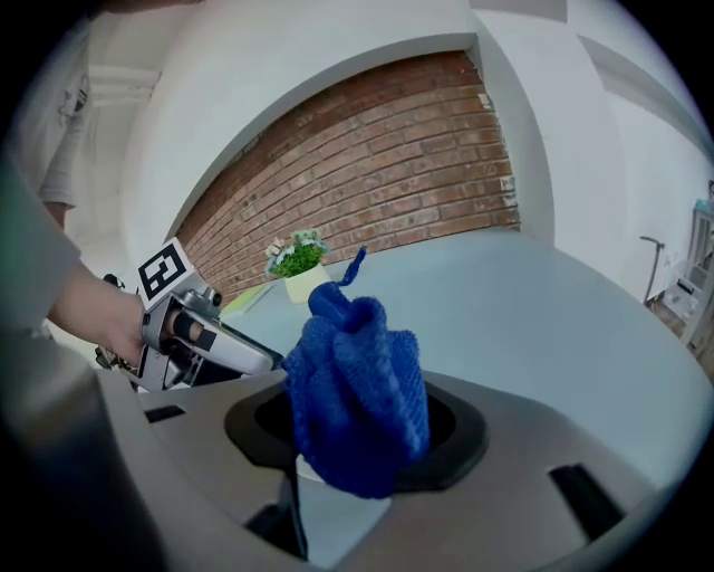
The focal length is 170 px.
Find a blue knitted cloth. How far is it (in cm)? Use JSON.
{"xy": [355, 384], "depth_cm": 6.7}
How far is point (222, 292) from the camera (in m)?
1.145
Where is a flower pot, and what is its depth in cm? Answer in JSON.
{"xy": [298, 286], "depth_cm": 42.3}
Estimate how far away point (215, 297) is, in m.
0.178
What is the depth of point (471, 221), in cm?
51.6
